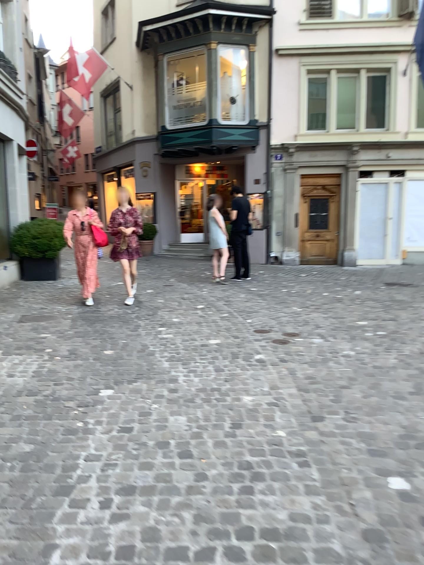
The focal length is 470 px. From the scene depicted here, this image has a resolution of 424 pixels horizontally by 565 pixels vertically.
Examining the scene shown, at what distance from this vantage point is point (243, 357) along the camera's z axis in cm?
427

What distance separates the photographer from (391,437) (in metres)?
2.73

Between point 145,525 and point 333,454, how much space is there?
1106mm

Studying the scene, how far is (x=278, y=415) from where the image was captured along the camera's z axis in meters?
3.06

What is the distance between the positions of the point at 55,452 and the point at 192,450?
743 millimetres

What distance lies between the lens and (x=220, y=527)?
6.44 feet

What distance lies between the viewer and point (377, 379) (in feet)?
12.0

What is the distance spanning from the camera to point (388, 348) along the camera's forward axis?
4.46 meters

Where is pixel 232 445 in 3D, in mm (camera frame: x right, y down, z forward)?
(117, 959, 2648)

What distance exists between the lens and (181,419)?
298cm

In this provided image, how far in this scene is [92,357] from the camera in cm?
420

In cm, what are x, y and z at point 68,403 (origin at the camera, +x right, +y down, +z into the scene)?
(-97, 87, 318)

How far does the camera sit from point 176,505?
82.9 inches

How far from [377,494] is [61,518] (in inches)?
56.1

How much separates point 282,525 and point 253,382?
169 centimetres

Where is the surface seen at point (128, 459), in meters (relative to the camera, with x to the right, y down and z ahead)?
(-0.44, 0.97, 2.48)

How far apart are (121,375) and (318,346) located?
1.96m
